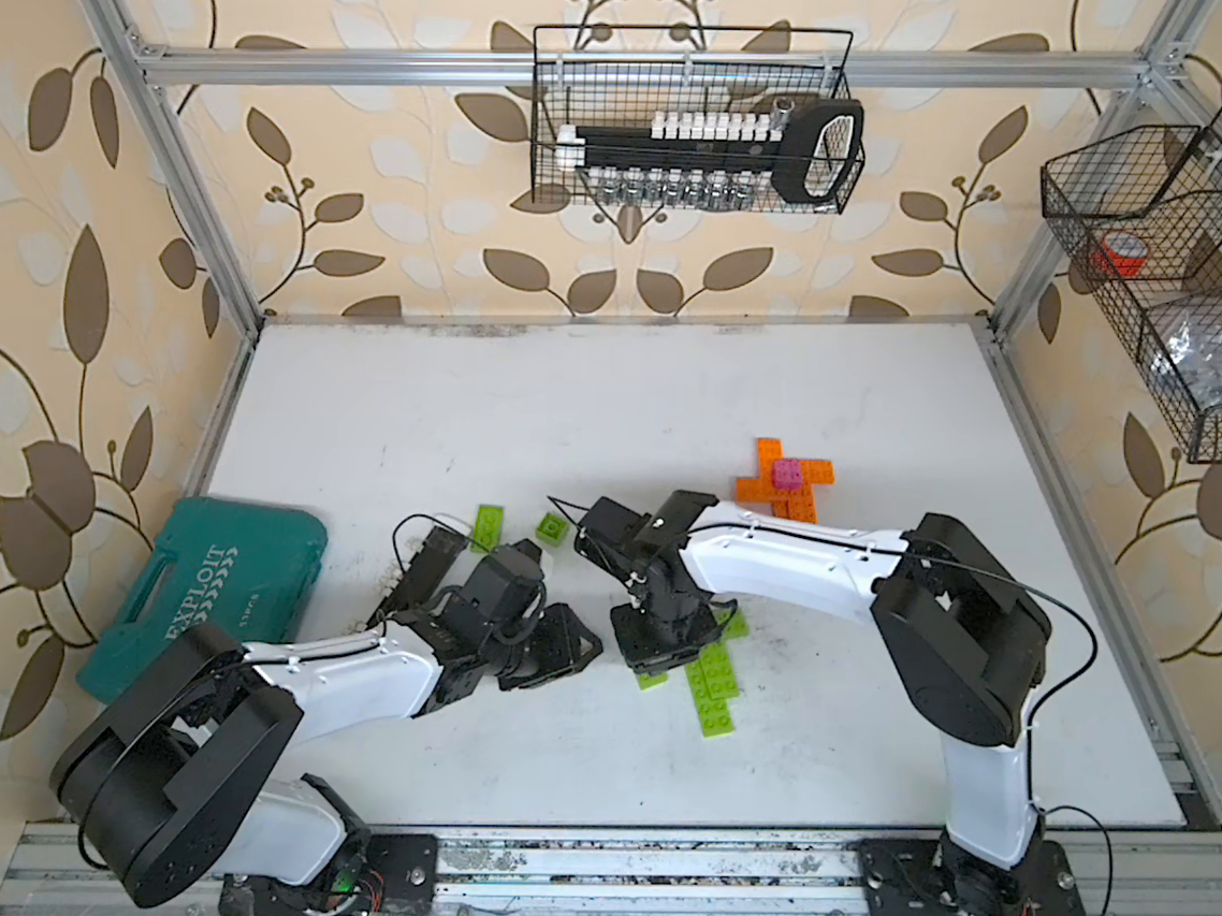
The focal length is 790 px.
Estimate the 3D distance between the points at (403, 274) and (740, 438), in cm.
55.6
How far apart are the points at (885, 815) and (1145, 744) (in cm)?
29.4
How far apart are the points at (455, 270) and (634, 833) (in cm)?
78.6
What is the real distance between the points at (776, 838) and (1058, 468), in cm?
67.2
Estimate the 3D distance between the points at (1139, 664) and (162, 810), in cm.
102.8
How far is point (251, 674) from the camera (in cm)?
48.9
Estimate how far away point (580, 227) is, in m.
1.133
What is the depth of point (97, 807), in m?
0.422
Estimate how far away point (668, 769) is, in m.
0.823
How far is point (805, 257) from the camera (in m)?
1.172
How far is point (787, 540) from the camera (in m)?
0.588
